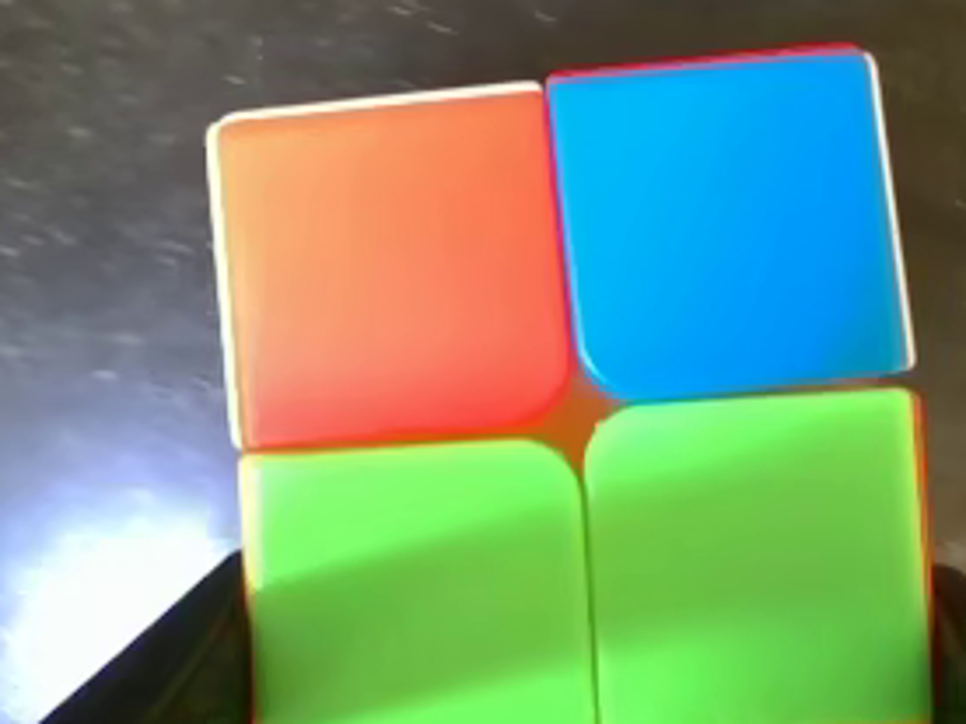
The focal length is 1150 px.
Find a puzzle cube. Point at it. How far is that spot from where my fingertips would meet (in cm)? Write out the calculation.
Where the fingertips would meet: at (596, 580), depth ≈ 9.9 cm
Puzzle cube: at (719, 152), depth ≈ 8.4 cm
Ahead = object depth − fingertip depth = 8.4 − 9.9 = -1.5 cm
Right of the fingertips ≈ 0.9 cm
Down from the fingertips ≈ -3.6 cm
Distance = √(ahead² + right² + down²) = √((-1.5)² + 0.9² + (-3.6)²) = 4.0 cm
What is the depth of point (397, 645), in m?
0.080
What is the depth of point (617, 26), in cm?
13.3
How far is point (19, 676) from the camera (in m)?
0.128
